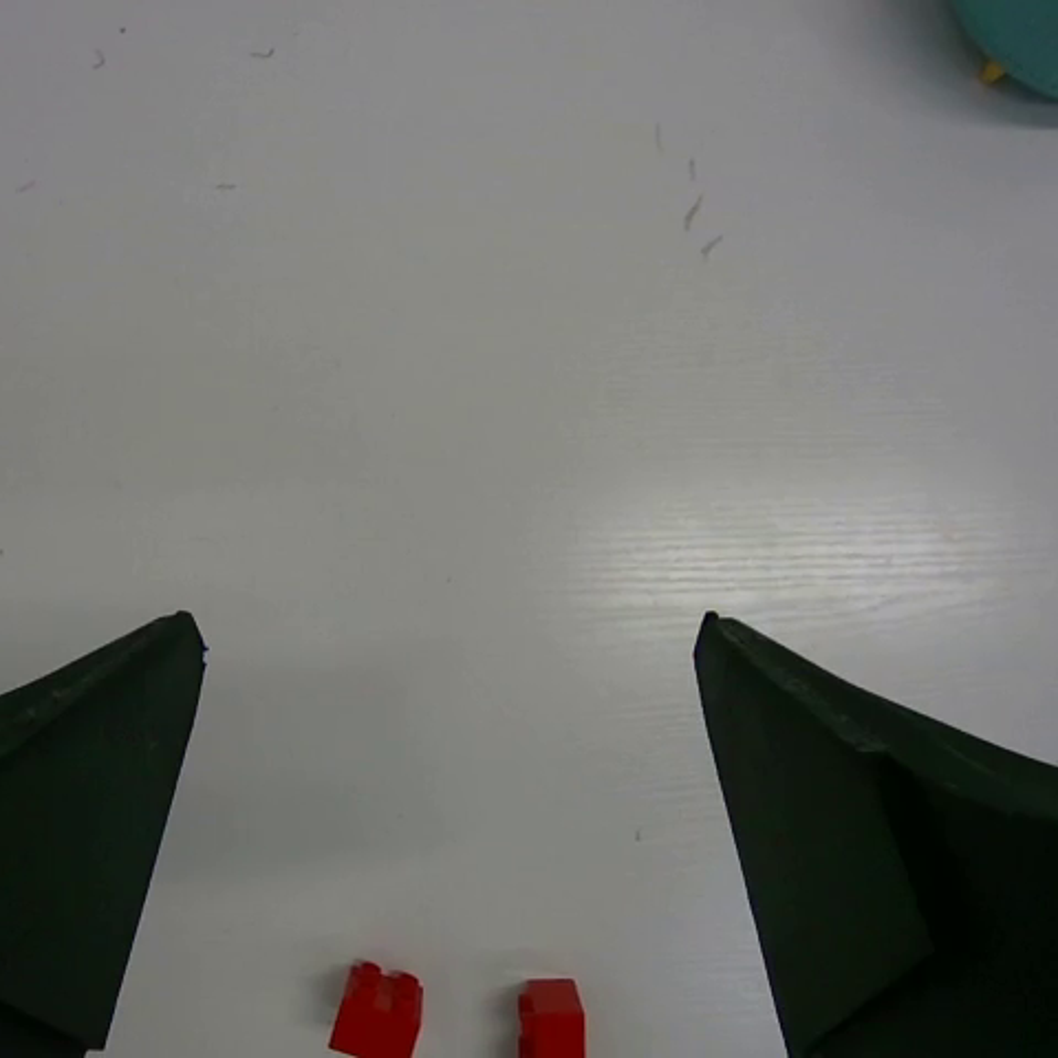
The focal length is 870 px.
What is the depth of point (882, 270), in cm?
39.0
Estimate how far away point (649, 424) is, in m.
0.379
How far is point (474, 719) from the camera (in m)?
0.364
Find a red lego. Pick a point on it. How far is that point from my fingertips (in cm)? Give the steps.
Where the fingertips would meet: at (445, 637), depth: about 14.9 cm
Red lego: at (380, 1012), depth: about 32.3 cm
Ahead = object depth - fingertip depth = 32.3 - 14.9 = 17.4 cm
Right of the fingertips: about -3.3 cm
Down from the fingertips: about 16.3 cm
Total distance = sqrt(ahead^2 + right^2 + down^2) = sqrt(17.4^2 + (-3.3)^2 + 16.3^2) = 24.1 cm
